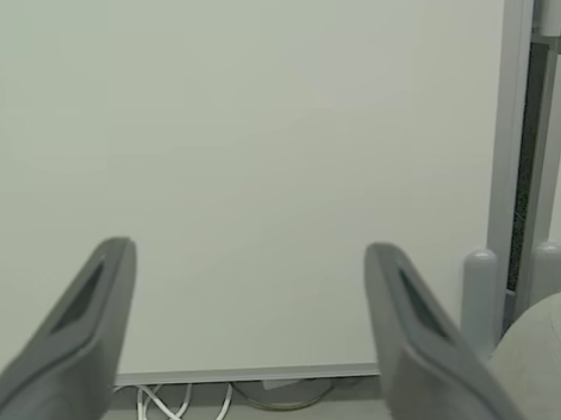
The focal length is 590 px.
### the depth at pixel <144, 378>, in centimeters?
79.3

### Estimate how far pixel <83, 206> lies from pixel <343, 119> in the physical scene. (Unit: centimeters)
32.4

### Range to pixel <343, 119>, in centimeters?
65.3

### Compute the depth of pixel <83, 206> in camera coordinates. (Unit: centimeters)
69.5

### Depth to pixel <207, 369>, please. (Unit: centimeters)
78.8

